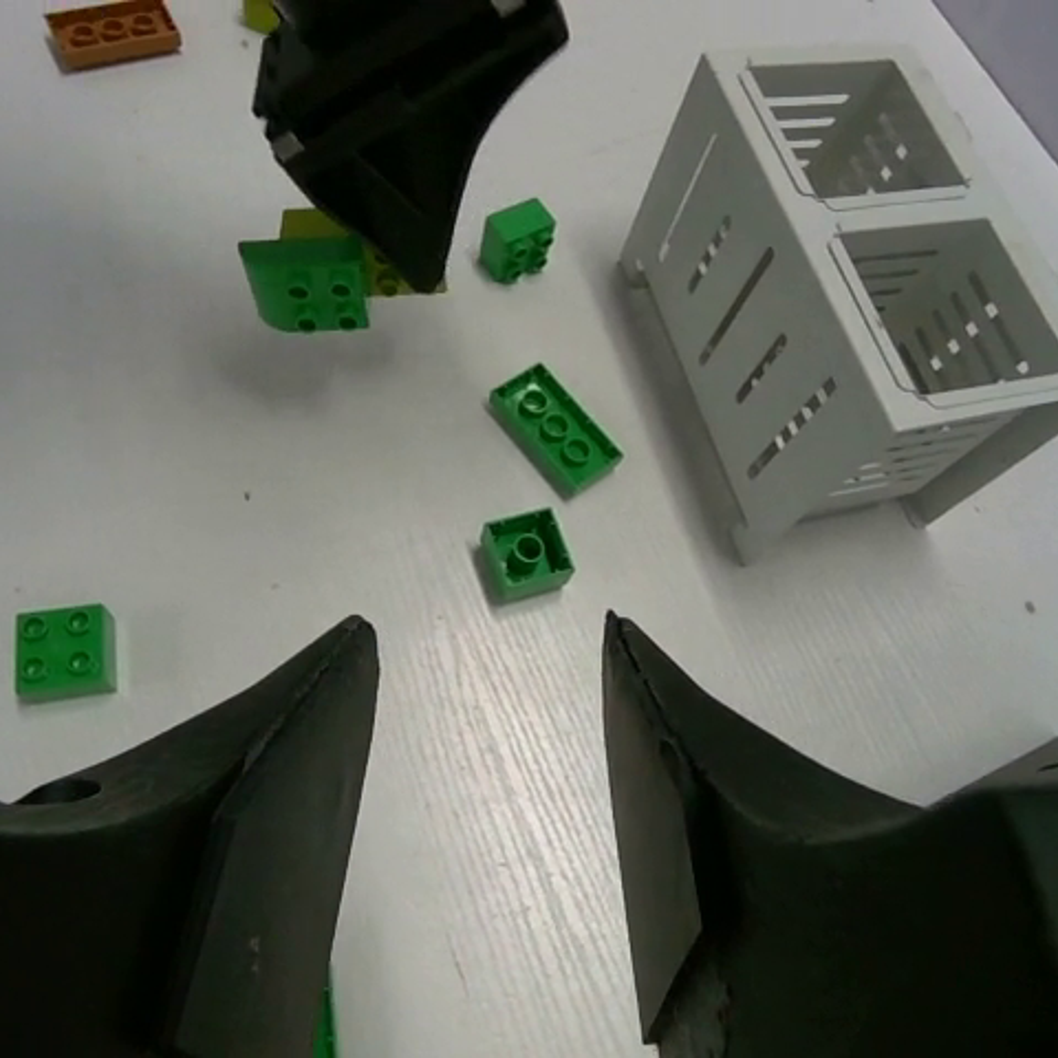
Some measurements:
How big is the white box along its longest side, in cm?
23.3 centimetres
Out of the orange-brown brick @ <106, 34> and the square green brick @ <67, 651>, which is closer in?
The square green brick
